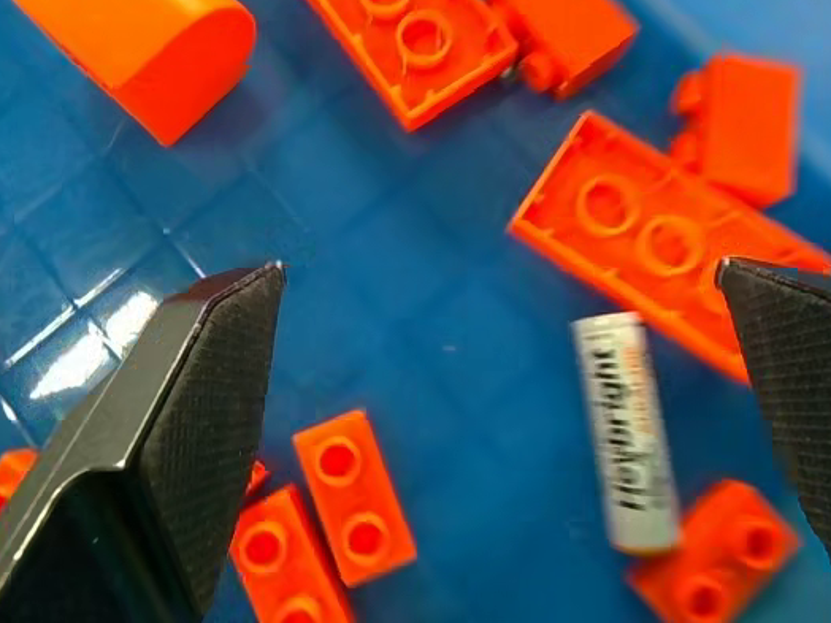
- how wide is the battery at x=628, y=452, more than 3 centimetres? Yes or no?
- no
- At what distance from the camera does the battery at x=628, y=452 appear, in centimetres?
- ~12.1 centimetres
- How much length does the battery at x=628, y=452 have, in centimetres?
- ~4.6 centimetres
